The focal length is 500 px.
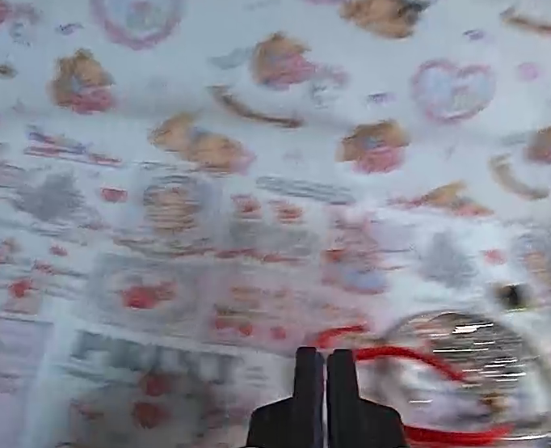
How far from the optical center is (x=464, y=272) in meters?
0.20

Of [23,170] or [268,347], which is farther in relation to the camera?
[23,170]

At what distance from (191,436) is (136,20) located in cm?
14.8

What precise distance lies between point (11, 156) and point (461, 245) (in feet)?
0.71

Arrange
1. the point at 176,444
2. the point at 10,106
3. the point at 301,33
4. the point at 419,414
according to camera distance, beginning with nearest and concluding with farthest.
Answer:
the point at 176,444, the point at 419,414, the point at 301,33, the point at 10,106

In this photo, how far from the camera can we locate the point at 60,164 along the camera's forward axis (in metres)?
0.21

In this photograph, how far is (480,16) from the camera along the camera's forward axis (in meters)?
0.17

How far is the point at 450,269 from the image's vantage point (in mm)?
204

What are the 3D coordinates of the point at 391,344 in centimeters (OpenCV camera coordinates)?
(4.1, 4.3, 17.1)

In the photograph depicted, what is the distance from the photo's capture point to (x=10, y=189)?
0.20m

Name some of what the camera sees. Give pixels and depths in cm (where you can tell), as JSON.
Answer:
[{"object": "small dark bead", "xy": [509, 295], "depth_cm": 19.9}, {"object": "printed cloth", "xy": [12, 356], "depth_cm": 14.2}, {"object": "red cord bracelet", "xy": [405, 358]}]

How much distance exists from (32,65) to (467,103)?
0.19m

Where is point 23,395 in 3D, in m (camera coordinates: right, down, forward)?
(-0.079, 0.052, 0.133)

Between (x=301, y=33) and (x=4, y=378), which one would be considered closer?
(x=4, y=378)

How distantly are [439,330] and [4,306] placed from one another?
0.16 m

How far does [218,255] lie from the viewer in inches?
7.36

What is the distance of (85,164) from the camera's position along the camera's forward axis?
0.706ft

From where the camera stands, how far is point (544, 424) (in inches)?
6.07
